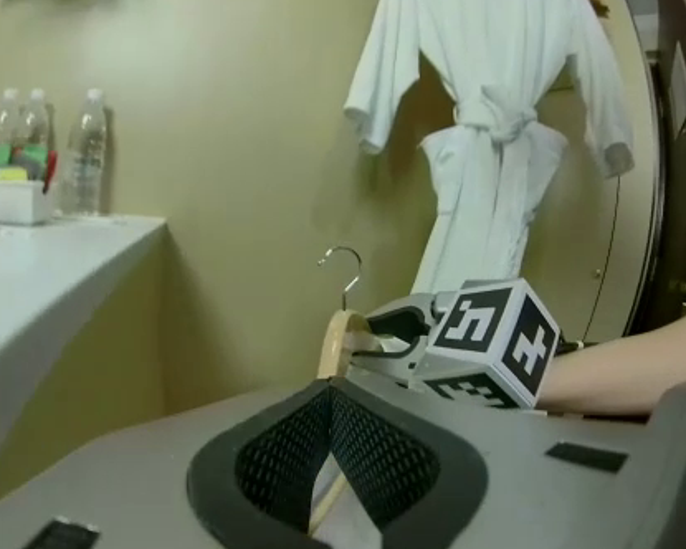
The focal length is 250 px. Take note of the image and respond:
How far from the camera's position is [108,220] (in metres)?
0.29

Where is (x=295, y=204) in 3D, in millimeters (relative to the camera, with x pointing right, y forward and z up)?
(-102, 512, 150)

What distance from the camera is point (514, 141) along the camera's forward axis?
33.5cm

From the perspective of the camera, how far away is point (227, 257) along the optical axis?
1.545ft

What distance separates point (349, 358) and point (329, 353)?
0.03 metres

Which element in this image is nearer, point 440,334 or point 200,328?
point 440,334

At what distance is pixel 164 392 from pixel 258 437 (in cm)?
58.3

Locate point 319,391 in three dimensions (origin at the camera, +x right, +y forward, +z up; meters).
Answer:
(-0.009, 0.099, -0.048)

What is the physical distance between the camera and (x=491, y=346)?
0.13 metres

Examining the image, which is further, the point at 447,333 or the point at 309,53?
the point at 309,53

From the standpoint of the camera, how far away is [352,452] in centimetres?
8.7

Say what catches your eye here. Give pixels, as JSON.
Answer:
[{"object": "clear water bottles", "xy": [37, 128]}]

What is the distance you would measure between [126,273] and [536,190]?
57.9 centimetres

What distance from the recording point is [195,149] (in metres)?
0.39

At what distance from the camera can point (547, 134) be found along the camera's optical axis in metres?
0.32

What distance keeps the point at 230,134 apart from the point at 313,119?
0.18 m

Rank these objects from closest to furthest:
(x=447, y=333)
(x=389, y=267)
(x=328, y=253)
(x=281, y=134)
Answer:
(x=447, y=333) < (x=281, y=134) < (x=328, y=253) < (x=389, y=267)

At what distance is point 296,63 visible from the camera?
42.4 centimetres
